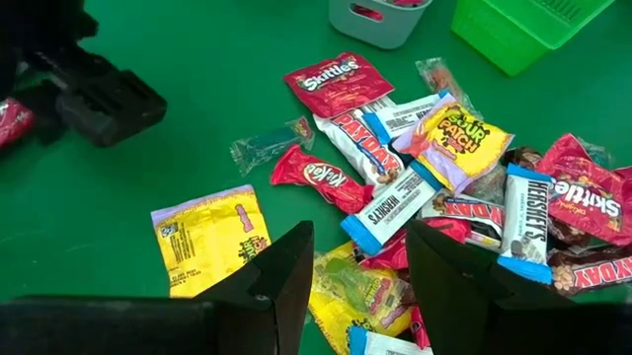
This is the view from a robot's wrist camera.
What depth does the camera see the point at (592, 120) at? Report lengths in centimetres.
32.0 cm
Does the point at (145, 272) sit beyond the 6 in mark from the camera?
yes
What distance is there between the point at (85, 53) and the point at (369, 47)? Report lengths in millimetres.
251 mm
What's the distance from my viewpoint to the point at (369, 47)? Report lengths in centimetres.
33.7 cm
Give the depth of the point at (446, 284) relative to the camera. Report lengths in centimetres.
7.4 cm
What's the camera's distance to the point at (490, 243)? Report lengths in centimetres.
24.4 cm
